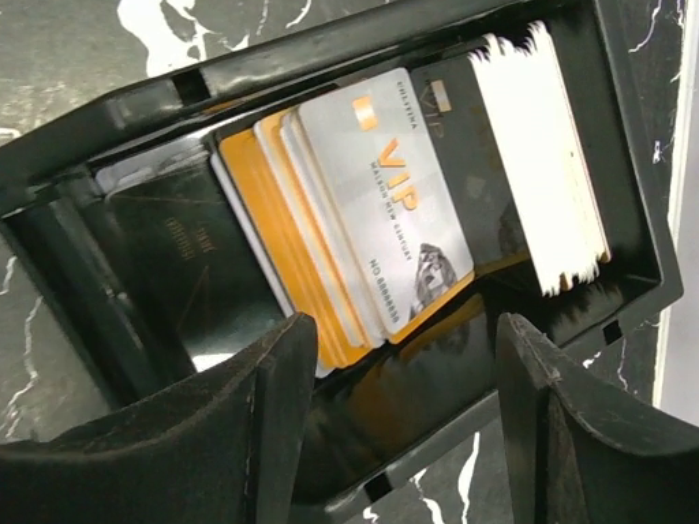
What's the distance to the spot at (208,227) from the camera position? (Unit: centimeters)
20.2 centimeters
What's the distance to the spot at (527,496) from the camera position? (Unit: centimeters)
10.5 centimeters
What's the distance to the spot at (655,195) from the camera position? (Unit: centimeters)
18.3 centimeters
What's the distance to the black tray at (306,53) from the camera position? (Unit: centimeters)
14.0 centimeters
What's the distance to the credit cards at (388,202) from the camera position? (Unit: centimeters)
21.3 centimeters
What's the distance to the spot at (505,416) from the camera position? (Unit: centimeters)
13.5 centimeters
